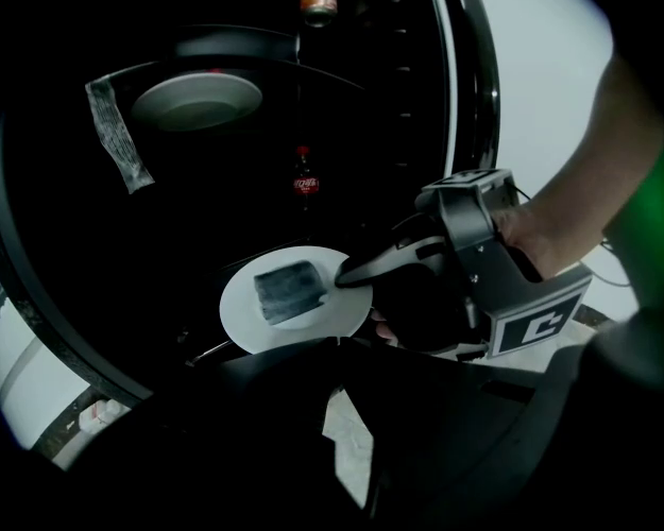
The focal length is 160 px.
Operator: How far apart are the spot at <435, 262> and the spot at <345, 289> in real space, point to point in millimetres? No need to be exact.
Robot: It's about 83 millimetres.
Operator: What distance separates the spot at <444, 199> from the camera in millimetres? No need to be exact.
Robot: Somewhere near 88 millimetres.
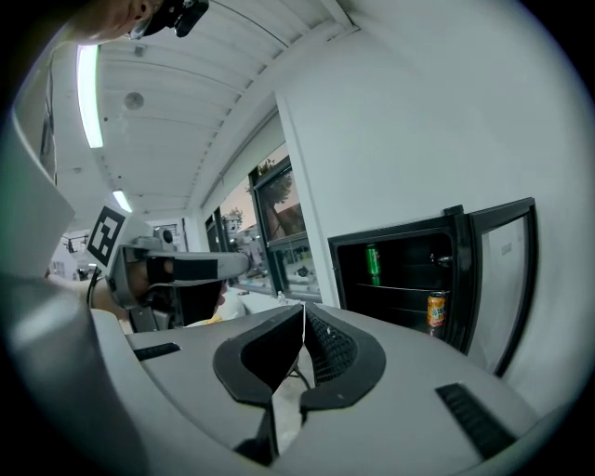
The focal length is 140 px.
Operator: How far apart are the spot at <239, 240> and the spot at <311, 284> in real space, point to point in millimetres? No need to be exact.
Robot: It's about 1419 millimetres.
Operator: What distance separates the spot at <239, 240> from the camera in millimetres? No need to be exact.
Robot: Somewhere near 2174 millimetres.
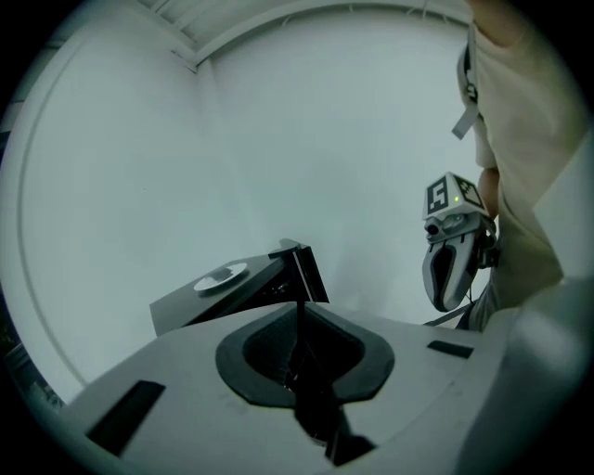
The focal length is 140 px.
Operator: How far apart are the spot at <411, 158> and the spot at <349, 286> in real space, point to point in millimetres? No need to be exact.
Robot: It's about 784 millimetres.
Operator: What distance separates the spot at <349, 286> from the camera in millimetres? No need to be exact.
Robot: Somewhere near 763 millimetres.
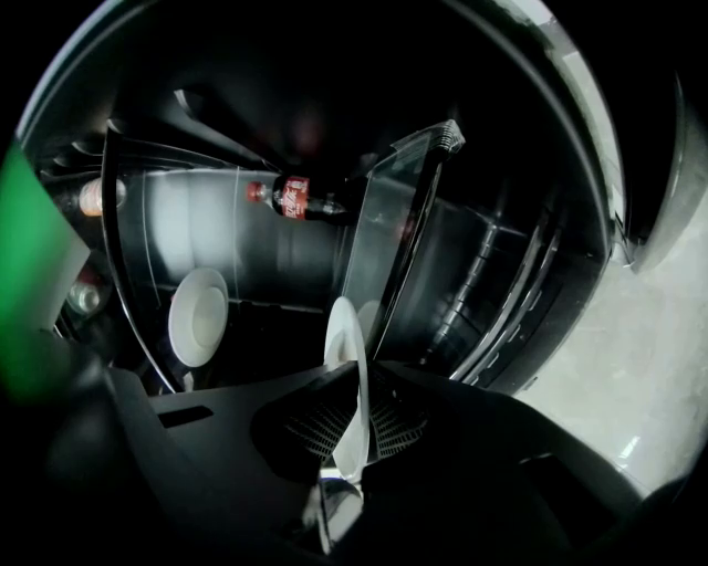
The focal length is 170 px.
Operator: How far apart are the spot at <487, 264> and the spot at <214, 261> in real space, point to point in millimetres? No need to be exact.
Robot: It's about 473 millimetres.
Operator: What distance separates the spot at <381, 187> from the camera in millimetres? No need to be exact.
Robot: Somewhere near 128 millimetres.
